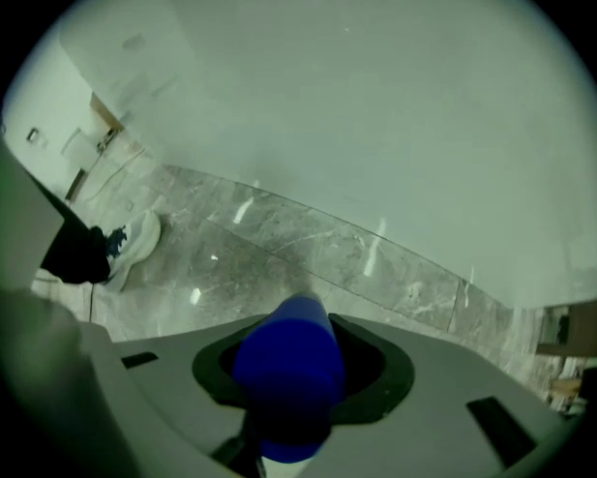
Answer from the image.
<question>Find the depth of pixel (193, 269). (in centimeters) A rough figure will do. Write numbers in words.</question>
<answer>Twenty-six centimetres</answer>
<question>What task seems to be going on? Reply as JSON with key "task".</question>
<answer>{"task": "handling a blue cylindrical object"}</answer>
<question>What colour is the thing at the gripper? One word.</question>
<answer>Blue</answer>
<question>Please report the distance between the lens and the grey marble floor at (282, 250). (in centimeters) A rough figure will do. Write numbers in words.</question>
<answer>Twenty-six centimetres</answer>
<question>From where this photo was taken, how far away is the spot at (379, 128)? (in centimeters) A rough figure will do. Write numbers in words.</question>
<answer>Ten centimetres</answer>
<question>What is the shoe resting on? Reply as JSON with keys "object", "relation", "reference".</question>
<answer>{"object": "shoe", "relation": "on", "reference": "floor"}</answer>
